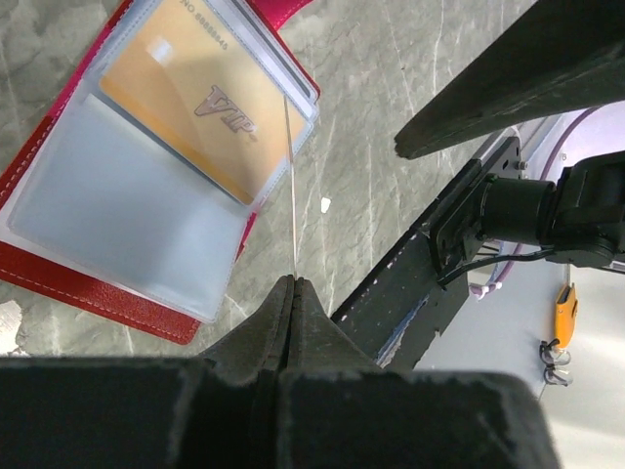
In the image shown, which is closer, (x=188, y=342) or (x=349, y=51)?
(x=188, y=342)

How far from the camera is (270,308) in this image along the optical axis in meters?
0.11

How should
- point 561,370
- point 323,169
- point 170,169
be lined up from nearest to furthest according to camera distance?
point 170,169
point 323,169
point 561,370

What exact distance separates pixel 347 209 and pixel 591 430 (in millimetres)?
788

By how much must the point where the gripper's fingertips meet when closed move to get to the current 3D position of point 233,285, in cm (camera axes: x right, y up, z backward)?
(-3.7, -0.9, -7.9)

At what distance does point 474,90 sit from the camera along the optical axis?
123 millimetres

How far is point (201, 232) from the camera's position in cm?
19.2

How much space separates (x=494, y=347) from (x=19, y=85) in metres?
0.56

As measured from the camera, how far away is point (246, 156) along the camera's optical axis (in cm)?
20.2

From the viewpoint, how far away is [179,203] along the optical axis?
7.21 inches

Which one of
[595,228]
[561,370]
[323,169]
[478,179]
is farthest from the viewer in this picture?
[561,370]

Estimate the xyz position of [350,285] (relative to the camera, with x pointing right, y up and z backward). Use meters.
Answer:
(0.027, -0.037, -0.302)

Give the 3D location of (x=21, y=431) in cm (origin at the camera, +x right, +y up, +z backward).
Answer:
(-2.1, -1.5, -3.1)

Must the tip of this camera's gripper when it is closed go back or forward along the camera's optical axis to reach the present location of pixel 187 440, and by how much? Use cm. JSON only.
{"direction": "back", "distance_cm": 11.5}

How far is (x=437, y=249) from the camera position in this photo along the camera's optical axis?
36.8 centimetres

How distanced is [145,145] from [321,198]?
122mm

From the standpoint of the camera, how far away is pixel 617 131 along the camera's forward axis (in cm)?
57.4

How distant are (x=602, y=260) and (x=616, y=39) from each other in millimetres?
296

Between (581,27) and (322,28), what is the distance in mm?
170

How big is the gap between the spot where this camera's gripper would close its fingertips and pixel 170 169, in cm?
7.7

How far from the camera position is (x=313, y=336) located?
0.09 metres

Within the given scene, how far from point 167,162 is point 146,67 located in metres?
0.04

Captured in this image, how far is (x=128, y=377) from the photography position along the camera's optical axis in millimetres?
33

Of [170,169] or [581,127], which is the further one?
[581,127]

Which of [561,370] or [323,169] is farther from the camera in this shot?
[561,370]

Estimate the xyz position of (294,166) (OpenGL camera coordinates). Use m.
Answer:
(-0.011, 0.039, -0.246)

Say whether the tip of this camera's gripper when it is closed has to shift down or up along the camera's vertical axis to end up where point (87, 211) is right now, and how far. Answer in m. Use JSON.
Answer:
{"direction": "up", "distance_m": 0.027}
